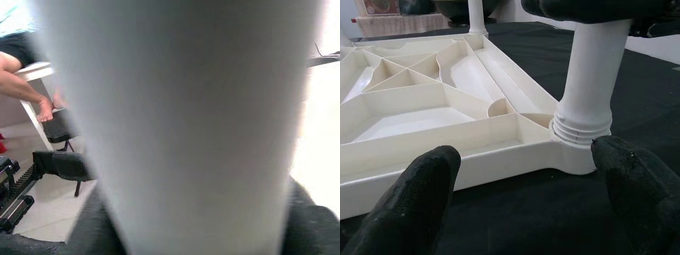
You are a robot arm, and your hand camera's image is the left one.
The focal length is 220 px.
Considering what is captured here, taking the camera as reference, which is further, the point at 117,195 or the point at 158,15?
the point at 117,195

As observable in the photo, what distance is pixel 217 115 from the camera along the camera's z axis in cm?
4.5

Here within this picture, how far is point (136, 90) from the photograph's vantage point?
0.05 meters

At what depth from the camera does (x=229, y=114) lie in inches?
1.77

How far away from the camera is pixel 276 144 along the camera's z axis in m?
0.05

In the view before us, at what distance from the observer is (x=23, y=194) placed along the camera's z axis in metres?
0.18

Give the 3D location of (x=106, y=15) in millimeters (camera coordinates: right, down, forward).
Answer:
(-13, -21, 41)

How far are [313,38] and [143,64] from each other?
0.115 feet

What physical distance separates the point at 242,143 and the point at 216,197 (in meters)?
0.02

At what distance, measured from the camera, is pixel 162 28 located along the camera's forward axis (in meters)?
0.04

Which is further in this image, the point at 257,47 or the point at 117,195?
the point at 117,195

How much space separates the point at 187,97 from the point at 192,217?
0.111ft

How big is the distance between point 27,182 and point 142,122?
197 millimetres

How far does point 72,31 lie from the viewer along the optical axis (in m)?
0.04

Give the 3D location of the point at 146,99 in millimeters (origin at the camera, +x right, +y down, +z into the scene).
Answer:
(-5, -6, 46)

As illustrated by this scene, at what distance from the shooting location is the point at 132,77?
4.5cm

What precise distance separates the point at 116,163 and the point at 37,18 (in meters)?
0.04

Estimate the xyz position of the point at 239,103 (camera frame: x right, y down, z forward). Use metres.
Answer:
(0.014, -0.005, 0.044)

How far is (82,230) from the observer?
0.06m
